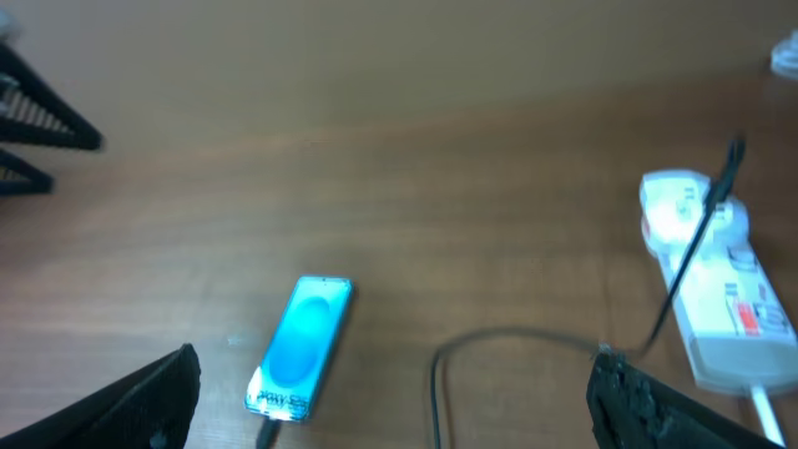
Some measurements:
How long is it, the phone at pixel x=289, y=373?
148 millimeters
